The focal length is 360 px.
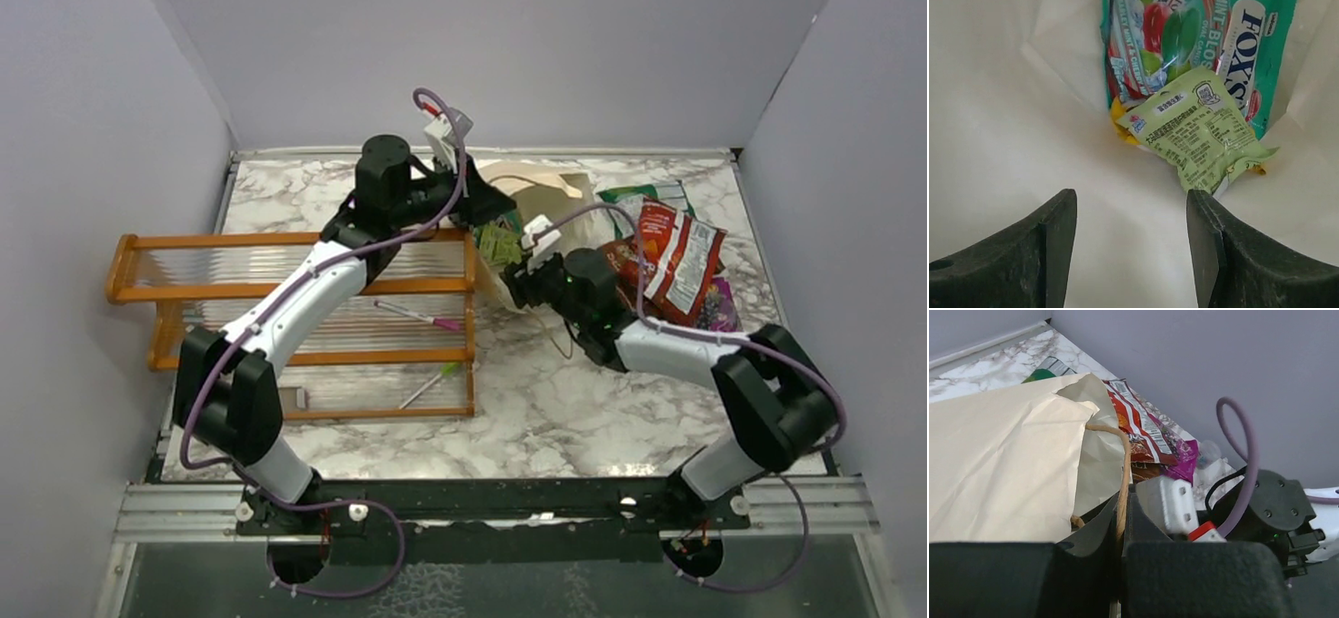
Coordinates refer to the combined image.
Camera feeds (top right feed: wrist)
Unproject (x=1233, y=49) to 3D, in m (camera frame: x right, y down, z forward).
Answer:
(0.085, -0.089, 0.301)

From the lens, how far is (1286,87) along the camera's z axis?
1.068ft

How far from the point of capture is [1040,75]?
12.87 inches

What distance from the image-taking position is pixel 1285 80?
0.323 metres

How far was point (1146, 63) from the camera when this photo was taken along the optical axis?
0.307 meters

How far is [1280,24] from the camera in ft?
0.968

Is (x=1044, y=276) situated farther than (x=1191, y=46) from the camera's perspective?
No

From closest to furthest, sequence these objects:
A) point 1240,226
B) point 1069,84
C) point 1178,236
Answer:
point 1240,226, point 1178,236, point 1069,84

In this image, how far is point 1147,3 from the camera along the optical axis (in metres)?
0.306

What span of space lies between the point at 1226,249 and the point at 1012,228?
0.059 meters

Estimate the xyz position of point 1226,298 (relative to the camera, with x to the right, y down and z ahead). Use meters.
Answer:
(0.021, 0.033, 0.081)

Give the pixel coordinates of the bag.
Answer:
[946, 114]

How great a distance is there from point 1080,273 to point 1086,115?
0.133 metres

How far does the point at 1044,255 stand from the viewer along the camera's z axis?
0.329ft

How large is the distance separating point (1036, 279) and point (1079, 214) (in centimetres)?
17.9

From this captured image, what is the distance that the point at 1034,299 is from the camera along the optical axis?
3.61 inches

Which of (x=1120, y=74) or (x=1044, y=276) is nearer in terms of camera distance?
(x=1044, y=276)

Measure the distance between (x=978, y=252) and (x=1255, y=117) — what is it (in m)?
0.265
